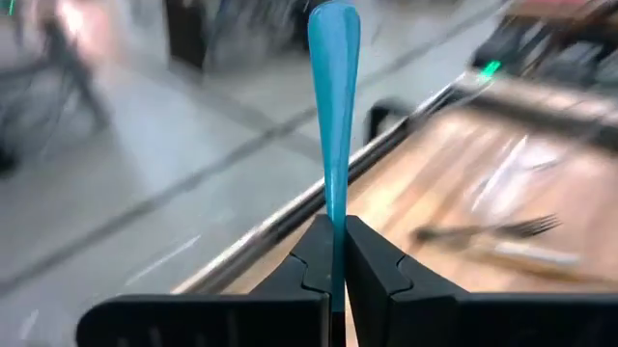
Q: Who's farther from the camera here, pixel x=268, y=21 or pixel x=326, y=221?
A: Pixel x=268, y=21
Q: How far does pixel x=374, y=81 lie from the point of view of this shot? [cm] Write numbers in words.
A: Two hundred seventy-six centimetres
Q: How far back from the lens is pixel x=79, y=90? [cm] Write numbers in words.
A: Two hundred thirty-three centimetres
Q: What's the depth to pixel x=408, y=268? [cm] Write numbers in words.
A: Seven centimetres
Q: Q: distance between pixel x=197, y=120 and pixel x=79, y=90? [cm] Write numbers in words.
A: Eighty-seven centimetres
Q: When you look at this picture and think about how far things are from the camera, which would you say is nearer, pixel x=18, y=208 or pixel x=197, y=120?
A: Pixel x=18, y=208
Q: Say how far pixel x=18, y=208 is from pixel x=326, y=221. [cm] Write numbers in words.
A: Two hundred forty-five centimetres
